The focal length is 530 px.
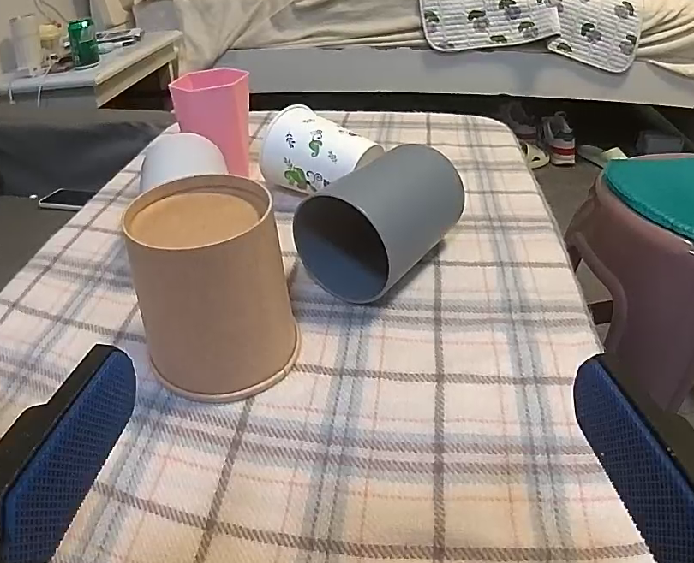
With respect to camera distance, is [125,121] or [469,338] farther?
[125,121]

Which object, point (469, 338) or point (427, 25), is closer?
point (469, 338)

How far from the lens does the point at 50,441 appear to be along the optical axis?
0.250 feet

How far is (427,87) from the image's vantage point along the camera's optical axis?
1442 mm

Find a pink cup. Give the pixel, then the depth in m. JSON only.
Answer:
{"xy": [211, 116], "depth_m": 0.401}

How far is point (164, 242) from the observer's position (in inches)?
8.99

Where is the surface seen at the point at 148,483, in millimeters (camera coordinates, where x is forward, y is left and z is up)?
(217, 89, -95)

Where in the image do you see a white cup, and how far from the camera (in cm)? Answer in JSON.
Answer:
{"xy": [182, 161], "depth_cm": 33.2}

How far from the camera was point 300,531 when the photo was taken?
0.658ft

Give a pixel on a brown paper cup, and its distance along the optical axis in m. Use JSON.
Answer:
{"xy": [211, 289], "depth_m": 0.225}

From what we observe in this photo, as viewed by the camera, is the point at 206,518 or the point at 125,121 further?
the point at 125,121

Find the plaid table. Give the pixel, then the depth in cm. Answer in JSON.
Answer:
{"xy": [359, 482], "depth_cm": 22.0}

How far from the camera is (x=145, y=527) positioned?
0.199 m

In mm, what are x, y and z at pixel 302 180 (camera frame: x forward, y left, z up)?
(402, 35, 78)

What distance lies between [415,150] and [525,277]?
0.111 m

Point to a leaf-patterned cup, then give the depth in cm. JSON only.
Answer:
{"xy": [315, 149], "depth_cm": 38.8}

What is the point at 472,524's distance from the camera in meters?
0.198

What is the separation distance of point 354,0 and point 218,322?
1.375m

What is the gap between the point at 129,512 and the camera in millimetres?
204

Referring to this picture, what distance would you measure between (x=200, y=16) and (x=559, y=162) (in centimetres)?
123.1

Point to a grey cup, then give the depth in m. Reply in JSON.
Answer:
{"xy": [379, 225], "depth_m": 0.280}

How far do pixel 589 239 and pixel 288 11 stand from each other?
1181 mm

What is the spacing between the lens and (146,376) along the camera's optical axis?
272 millimetres
